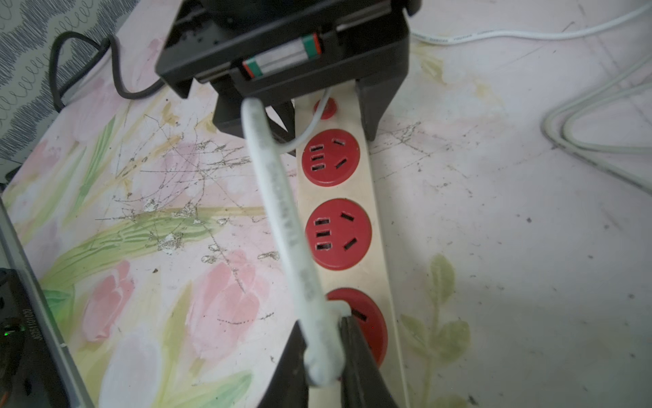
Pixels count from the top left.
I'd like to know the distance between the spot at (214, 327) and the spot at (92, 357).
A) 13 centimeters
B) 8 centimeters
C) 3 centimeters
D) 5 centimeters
A
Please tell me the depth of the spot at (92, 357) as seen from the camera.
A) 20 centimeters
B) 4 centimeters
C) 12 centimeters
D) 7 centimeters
A
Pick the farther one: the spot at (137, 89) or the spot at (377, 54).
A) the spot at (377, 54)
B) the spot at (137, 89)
B
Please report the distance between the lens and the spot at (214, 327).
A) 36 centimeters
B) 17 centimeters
B
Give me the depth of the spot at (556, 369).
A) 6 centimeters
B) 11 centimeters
B
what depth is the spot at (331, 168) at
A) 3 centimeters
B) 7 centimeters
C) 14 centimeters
C
